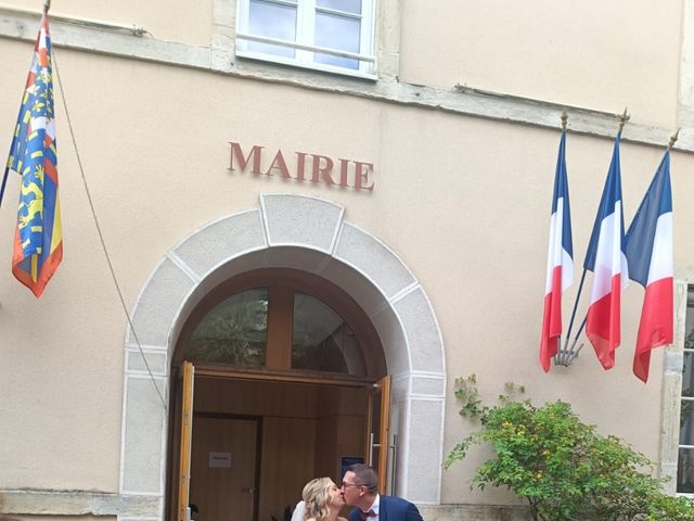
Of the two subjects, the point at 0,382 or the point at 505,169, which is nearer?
the point at 0,382

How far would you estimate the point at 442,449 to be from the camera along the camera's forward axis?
7.12 m

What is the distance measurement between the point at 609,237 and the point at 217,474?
22.4 feet

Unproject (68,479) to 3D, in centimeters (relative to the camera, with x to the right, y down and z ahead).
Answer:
(-182, 143, 626)

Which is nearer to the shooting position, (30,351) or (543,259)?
(30,351)

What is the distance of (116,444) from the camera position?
20.9 feet

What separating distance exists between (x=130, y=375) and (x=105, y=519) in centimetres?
95

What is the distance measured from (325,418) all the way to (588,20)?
5840mm

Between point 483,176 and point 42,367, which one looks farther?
point 483,176

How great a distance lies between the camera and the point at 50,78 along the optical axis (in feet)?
19.3

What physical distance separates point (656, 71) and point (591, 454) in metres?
3.42

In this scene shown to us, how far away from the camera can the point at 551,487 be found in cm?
661

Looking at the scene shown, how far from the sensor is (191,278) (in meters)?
6.70

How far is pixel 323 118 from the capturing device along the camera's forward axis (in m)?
7.13

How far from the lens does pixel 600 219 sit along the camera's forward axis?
7.12 meters

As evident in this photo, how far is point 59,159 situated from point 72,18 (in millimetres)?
979

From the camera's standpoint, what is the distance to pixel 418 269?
729 centimetres

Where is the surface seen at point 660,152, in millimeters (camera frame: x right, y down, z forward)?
(2658, -914, 8086)

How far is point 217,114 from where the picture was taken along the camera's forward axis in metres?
6.87

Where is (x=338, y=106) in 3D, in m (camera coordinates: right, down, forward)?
(-0.06, -1.15, 7.18)

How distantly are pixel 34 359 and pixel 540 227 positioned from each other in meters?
3.97
